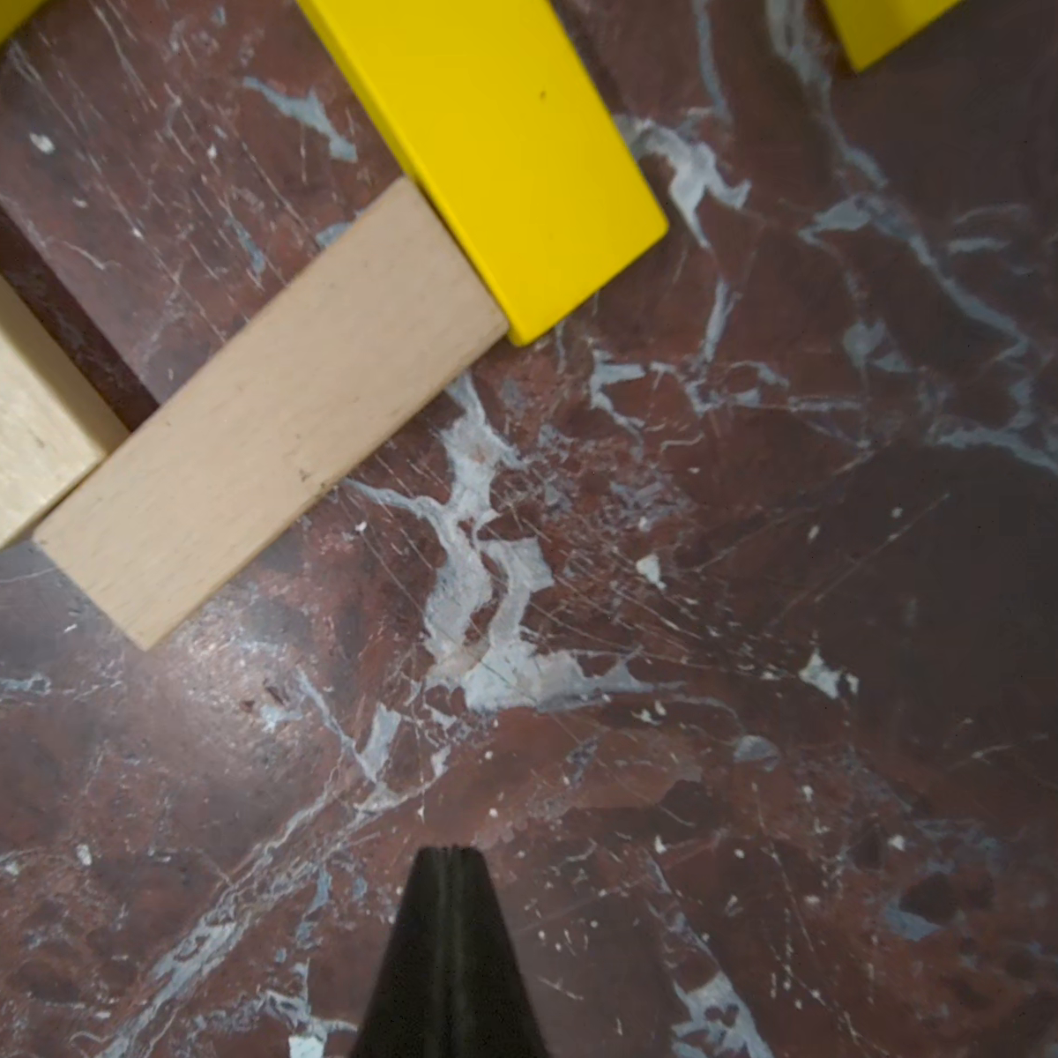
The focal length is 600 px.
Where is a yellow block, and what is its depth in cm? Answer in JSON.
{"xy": [472, 82], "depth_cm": 9.4}
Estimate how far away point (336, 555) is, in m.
0.13
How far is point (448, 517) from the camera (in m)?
0.13
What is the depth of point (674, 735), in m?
0.14
